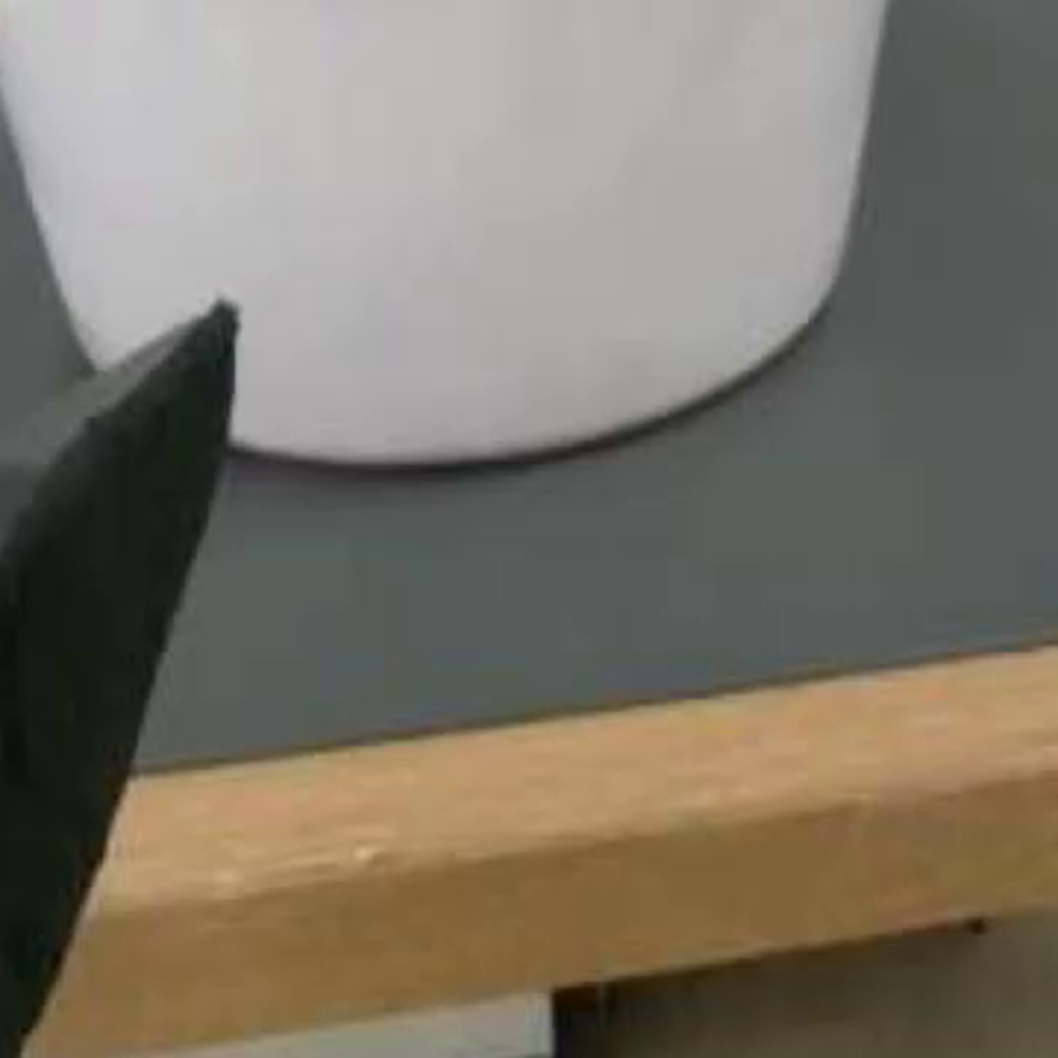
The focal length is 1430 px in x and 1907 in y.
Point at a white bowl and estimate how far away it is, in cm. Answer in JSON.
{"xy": [436, 30], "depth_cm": 24.2}
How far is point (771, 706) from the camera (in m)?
0.242
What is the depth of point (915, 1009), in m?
1.220
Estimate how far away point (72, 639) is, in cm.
10.1
